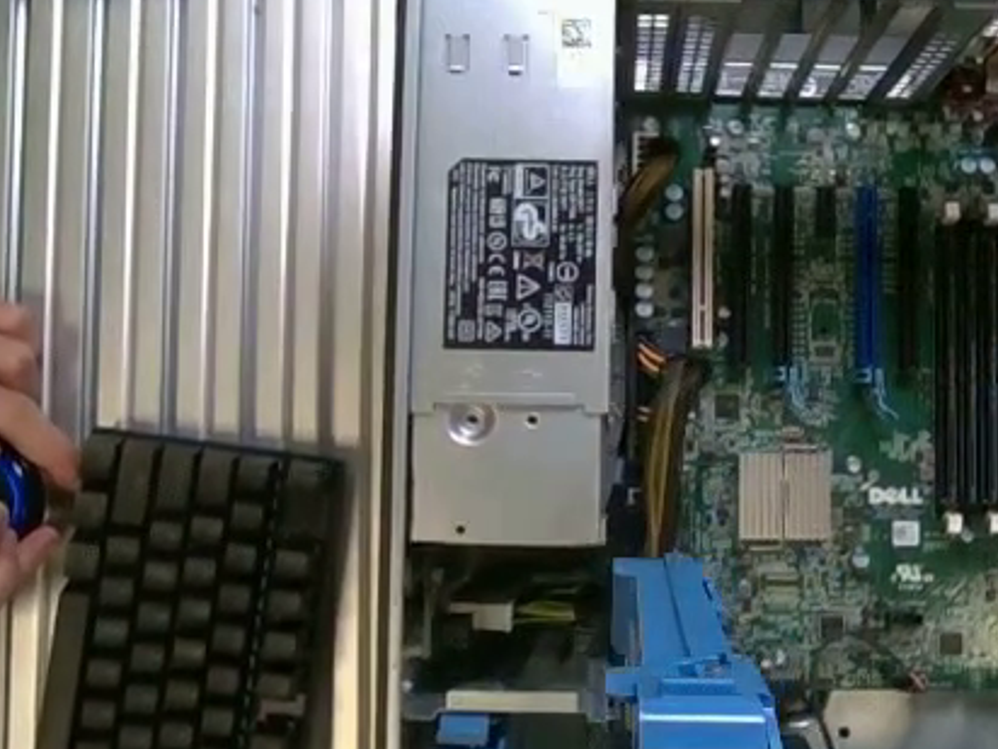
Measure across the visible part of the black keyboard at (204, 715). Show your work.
Real size ≈ 12.1 cm
Edge pixels: (46, 692), (300, 730)
Size in the image = √((300 − 46)² + (730 − 692)²) = 257 px
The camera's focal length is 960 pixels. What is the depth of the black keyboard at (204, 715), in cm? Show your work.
Distance from the camera = focal length × real size ÷ size in the image = 960 × 12.1 ÷ 257 = 45.2 cm
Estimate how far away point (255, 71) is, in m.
0.490
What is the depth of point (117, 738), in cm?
44.4
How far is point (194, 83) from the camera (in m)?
0.487
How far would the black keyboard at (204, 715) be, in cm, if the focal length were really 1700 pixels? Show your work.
Distance from the camera = focal length × real size ÷ size in the image = 1700 × 12.1 ÷ 257 = 80.0 cm
